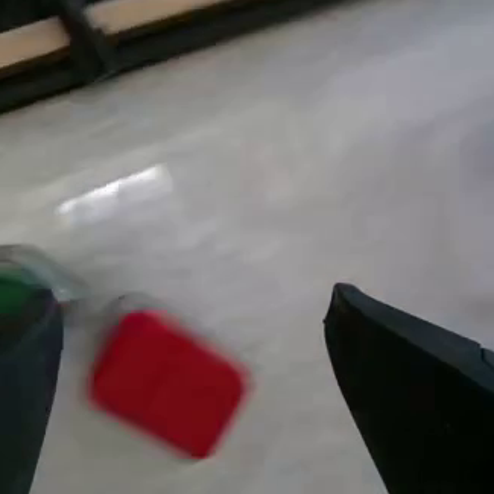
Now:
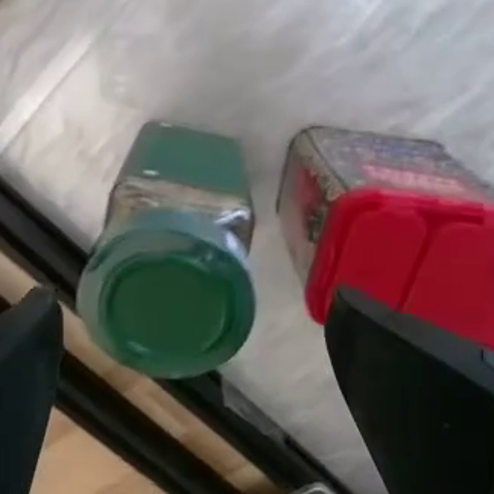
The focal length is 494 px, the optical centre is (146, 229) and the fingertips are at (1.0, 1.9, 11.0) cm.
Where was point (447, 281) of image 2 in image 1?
[174, 393]
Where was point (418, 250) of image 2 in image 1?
[162, 366]
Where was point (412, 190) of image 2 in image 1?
[172, 323]
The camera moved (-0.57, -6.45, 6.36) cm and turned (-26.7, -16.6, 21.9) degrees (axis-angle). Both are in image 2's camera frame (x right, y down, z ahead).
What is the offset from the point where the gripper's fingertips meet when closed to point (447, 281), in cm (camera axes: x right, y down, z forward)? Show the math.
Same point in image 1: (174, 393)
Lens distortion: small
Corrected for the turn = (174, 393) rotated by (26.7, 16.6, -21.9) degrees = (338, 112)
Shift in y = 112 - 281 = -169 px
Pixels from centre = 112 - 229 = -117 px
Depth = (focal length * move down - pixels from centre * move ahead) / shift = (494 * (-6.45) - (-117) * 6.36) / (-169) = (-3186.3 - (-744.12)) / (-169) = -2442.18 / (-169) = 14.5 cm
Right of the camera = (x - centre x) * depth / focal length = (447 - 146) * 14.5 / 494 = 8.8 cm
Down from the camera = (y - centre y) * depth / focal length = (281 - 229) * 14.5 / 494 = 1.5 cm
From the fingertips = (right, down, depth) - fingertips = (8.8, 1.5, 14.5) - (1.0, 1.9, 11.0) = (7.8, -0.4, 3.5) cm
Would closing now pinch that exact spot? no
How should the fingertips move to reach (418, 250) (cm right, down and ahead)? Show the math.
Same point in image 1: (162, 366)
Lens distortion: small
Corrected for the turn = (162, 366) rotated by (26.7, 16.6, -21.9) degrees = (317, 90)
Shift in y = 90 - 250 = -160 px
Pixels from centre = 90 - 229 = -139 px
Depth = (focal length * move down - pixels from centre * move ahead) / shift = (494 * (-6.45) - (-139) * 6.36) / (-160) = (-3186.3 - (-884.04)) / (-160) = -2302.26 / (-160) = 14.4 cm
Right of the camera = (x - centre x) * depth / focal length = (418 - 146) * 14.4 / 494 = 7.9 cm
Down from the camera = (y - centre y) * depth / focal length = (250 - 229) * 14.4 / 494 = 0.6 cm
From the fingertips = (right, down, depth) - fingertips = (7.9, 0.6, 14.4) - (1.0, 1.9, 11.0) = (6.9, -1.3, 3.4) cm
Would closing now pinch that exact spot? no
